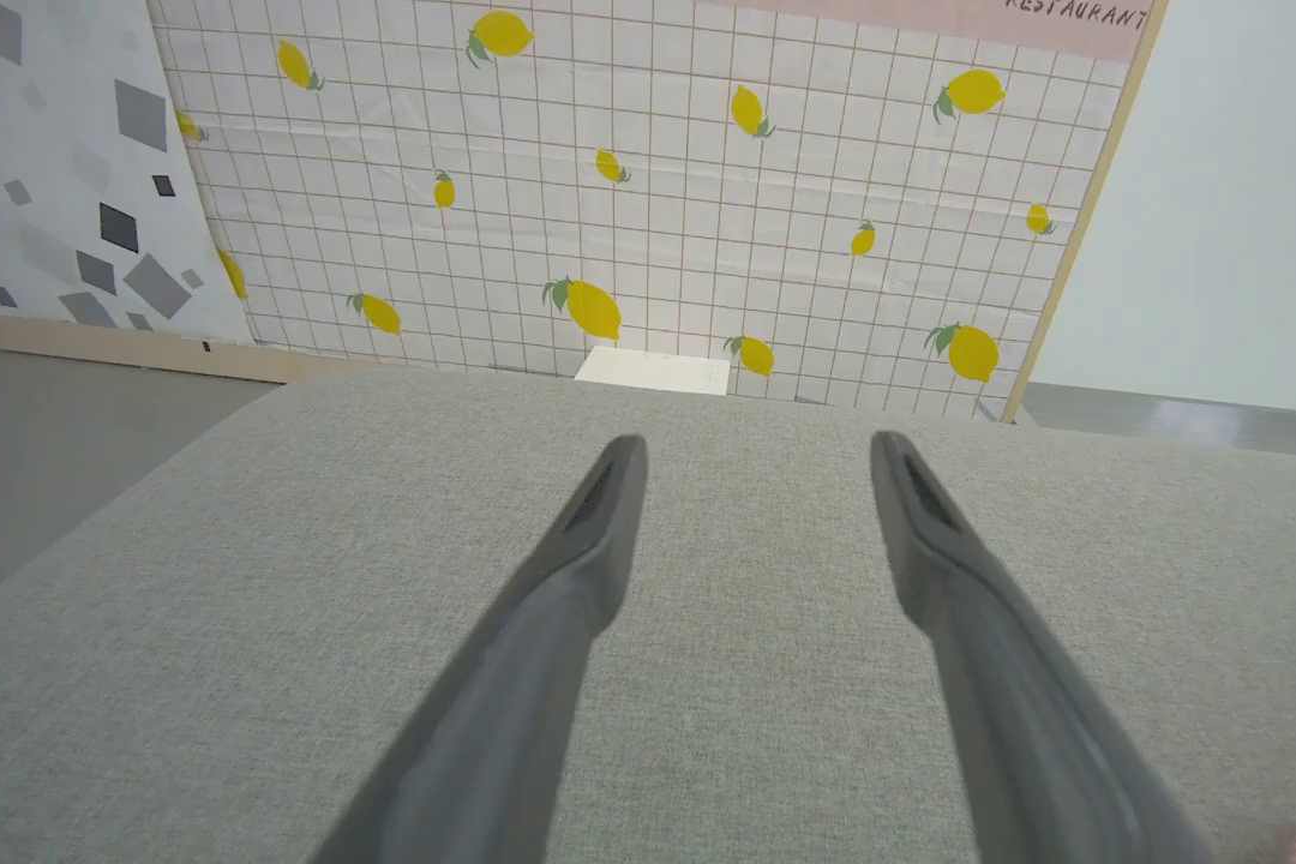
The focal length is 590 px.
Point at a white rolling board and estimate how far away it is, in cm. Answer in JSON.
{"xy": [649, 370], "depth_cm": 89.2}
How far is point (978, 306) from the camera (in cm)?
86.7
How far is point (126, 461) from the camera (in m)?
0.827
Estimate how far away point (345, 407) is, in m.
0.377
